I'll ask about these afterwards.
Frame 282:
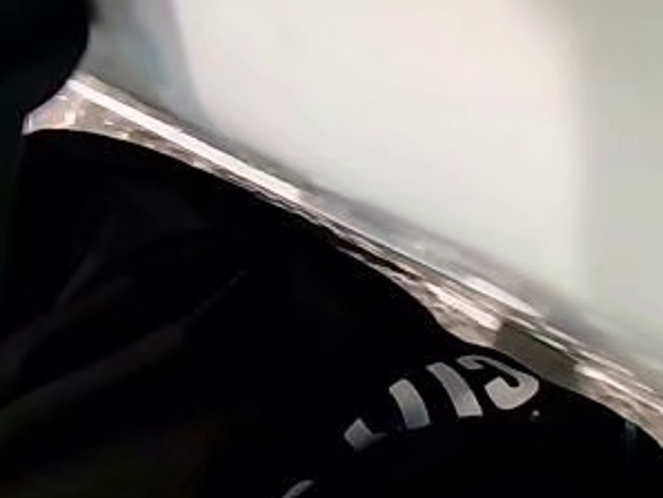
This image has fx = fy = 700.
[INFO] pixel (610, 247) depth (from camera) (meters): 0.079
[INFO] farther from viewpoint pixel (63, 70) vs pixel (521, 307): pixel (521, 307)
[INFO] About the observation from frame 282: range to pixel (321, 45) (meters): 0.069
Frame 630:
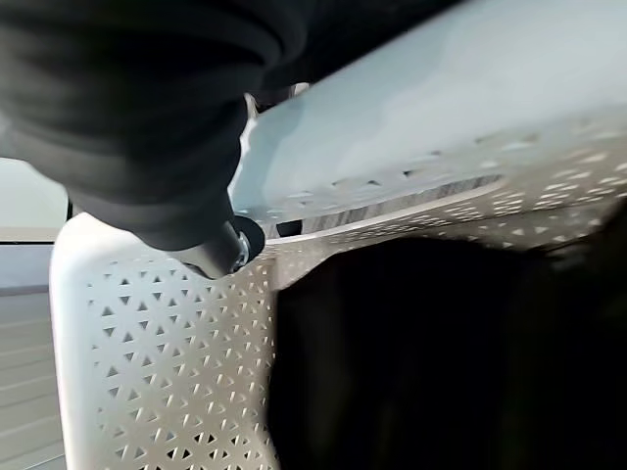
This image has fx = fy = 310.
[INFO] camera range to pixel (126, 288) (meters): 0.162
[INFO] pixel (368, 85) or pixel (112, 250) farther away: pixel (112, 250)
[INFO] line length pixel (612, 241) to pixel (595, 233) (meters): 0.009
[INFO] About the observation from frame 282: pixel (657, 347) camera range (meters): 0.086
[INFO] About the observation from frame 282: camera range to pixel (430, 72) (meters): 0.067
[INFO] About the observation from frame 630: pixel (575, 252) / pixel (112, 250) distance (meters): 0.237
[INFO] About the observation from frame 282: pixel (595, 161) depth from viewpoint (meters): 0.071
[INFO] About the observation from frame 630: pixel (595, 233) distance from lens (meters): 0.161
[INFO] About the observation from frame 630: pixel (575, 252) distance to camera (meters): 0.167
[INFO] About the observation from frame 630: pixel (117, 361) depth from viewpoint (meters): 0.165
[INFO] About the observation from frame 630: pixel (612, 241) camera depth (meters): 0.158
